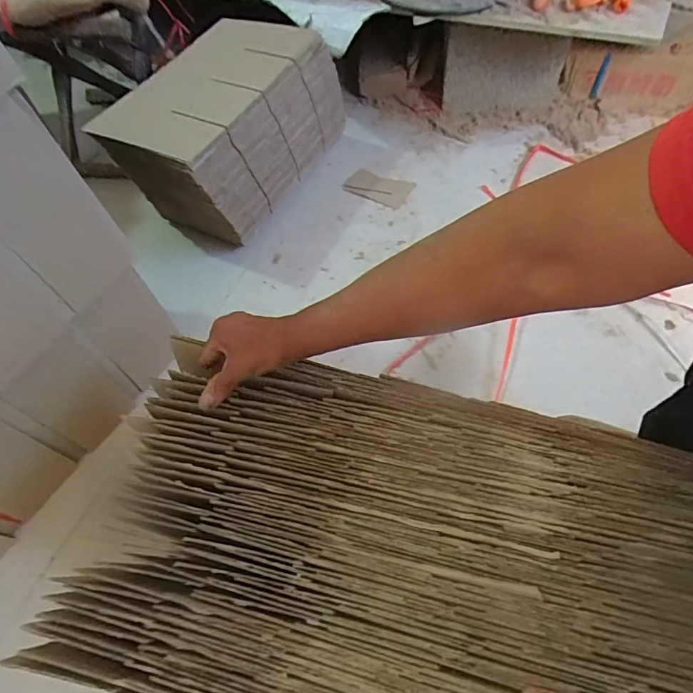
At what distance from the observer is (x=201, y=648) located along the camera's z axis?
349 millimetres

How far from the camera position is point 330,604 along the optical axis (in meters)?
0.36

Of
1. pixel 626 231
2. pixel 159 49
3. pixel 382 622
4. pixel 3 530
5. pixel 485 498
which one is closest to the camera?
pixel 626 231

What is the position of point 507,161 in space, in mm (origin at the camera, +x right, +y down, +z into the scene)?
(313, -359, 900)

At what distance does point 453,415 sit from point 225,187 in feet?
1.54

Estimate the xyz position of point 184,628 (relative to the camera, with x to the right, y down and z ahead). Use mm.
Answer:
(-125, 217, 357)

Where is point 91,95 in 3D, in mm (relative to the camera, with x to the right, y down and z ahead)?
(-586, -576, 1055)

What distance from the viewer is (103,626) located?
0.36 metres

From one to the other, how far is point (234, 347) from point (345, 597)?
22.3 centimetres

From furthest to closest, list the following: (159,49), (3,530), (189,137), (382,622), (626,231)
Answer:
(159,49) > (189,137) > (3,530) > (382,622) > (626,231)

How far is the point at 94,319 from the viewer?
0.55m

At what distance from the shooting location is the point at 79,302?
51.5cm

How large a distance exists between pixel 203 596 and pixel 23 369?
321 mm

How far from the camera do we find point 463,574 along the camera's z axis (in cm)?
36.2

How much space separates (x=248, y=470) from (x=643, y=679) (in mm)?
331

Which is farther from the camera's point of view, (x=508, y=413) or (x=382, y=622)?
(x=508, y=413)

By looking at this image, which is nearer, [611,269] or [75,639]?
[611,269]

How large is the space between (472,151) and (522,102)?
0.17 m

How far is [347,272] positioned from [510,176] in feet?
1.26

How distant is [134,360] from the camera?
2.130 ft

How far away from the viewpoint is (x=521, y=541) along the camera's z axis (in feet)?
1.22

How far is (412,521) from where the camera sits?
0.38 meters

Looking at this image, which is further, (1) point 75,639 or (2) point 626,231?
(1) point 75,639
